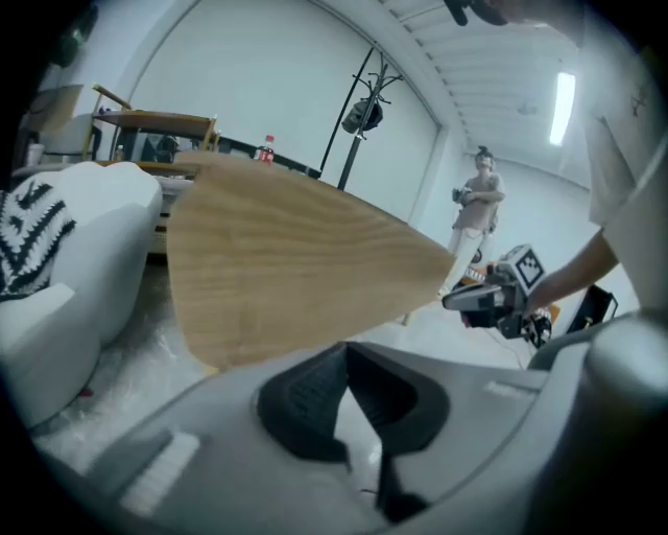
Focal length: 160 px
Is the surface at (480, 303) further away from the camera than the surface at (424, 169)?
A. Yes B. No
B
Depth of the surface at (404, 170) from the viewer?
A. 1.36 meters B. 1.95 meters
B
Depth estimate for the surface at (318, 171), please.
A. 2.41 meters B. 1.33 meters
B
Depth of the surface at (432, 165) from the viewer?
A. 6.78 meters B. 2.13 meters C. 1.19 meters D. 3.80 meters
B
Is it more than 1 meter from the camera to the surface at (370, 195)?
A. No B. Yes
B
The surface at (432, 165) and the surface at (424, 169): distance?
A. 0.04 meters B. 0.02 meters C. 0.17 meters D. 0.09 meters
C
